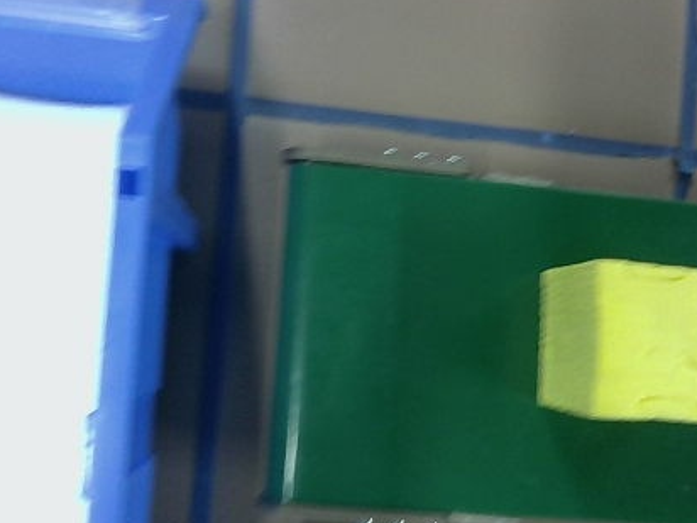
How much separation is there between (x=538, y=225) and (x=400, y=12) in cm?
14.9

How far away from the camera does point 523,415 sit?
32.8 cm

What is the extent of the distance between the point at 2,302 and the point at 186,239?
0.09 meters

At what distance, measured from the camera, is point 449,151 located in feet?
1.34

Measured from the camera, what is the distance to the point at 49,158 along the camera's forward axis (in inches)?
14.31

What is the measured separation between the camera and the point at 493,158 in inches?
16.15

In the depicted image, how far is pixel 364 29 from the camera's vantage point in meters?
0.41

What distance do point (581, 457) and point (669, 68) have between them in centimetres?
22.1

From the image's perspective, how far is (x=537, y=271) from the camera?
335mm

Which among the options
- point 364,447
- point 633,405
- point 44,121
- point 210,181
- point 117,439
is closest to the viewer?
point 117,439

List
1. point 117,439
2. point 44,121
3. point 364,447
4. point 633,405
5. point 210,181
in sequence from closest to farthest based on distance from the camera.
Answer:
point 117,439 → point 633,405 → point 364,447 → point 44,121 → point 210,181

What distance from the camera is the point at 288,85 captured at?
408 mm

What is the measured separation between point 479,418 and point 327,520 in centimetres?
11.0

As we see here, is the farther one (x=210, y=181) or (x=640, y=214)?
(x=210, y=181)

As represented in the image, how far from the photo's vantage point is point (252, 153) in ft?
1.32

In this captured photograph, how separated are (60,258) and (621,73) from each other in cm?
29.8

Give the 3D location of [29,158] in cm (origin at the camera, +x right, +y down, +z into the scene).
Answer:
(-14.4, -4.6, 36.3)

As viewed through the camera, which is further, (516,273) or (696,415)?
(516,273)

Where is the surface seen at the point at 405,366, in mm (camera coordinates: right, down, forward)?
(24, 44, 327)

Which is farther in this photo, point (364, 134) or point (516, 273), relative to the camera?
point (364, 134)

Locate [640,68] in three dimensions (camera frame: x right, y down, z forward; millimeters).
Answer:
(156, -103, 419)

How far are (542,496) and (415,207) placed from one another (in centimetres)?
13.5

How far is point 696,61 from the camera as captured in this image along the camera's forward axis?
1.383 feet
